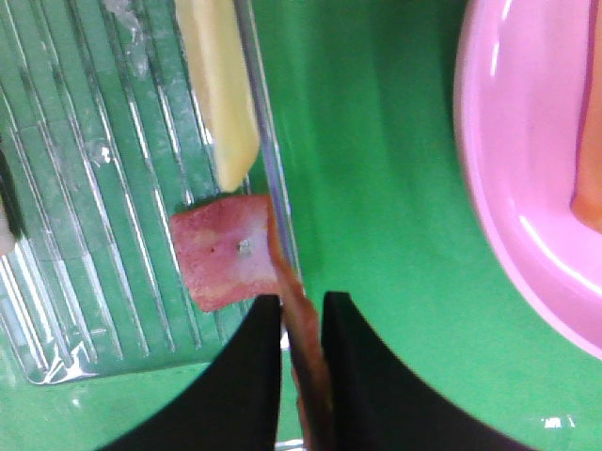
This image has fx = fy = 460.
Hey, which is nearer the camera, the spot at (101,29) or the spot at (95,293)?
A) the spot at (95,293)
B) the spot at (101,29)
B

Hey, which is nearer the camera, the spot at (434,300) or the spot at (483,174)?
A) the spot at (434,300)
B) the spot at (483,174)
B

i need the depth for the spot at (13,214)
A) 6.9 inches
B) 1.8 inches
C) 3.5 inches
A

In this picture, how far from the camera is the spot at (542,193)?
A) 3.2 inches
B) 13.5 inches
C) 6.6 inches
C

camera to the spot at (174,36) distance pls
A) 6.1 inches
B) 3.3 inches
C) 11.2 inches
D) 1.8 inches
A

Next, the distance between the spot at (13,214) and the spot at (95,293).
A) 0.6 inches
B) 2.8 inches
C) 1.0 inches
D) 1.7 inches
D

